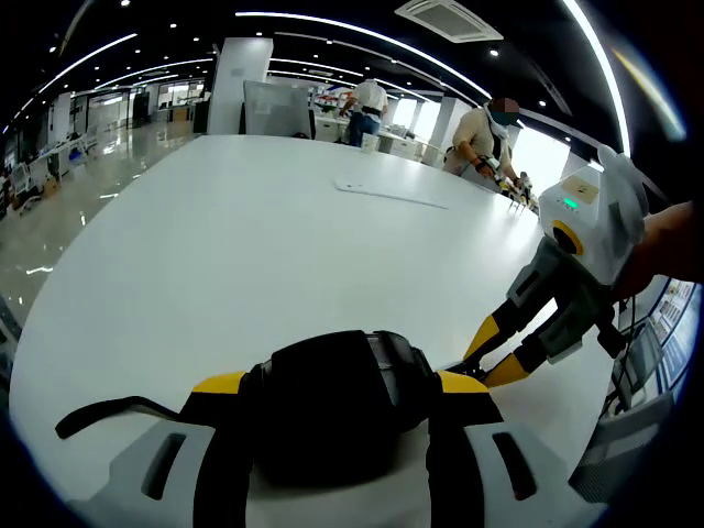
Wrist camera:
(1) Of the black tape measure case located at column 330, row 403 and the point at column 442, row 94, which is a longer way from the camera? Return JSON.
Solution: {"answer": "point at column 442, row 94"}
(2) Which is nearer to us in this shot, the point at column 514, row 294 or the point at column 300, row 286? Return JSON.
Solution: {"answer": "point at column 514, row 294"}
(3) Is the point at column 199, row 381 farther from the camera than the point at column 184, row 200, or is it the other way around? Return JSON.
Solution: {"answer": "point at column 184, row 200"}
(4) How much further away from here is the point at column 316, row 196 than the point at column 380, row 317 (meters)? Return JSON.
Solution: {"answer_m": 0.187}
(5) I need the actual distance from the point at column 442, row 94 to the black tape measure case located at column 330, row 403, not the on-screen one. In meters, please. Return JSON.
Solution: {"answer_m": 6.704}
